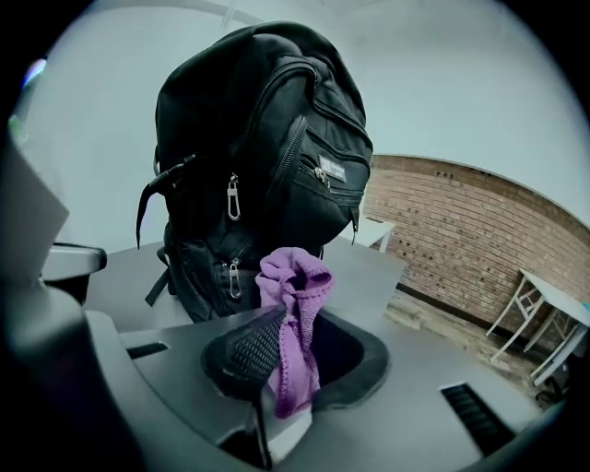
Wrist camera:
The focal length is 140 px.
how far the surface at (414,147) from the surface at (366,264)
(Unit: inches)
51.6 in or so.
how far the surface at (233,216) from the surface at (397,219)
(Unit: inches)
63.8 in or so.
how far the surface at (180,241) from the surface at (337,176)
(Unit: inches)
9.3 in or so.
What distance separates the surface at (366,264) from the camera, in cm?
Around 48.1 cm.
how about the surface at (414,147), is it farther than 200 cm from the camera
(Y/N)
N.
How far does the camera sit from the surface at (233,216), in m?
Close to 0.139 m.
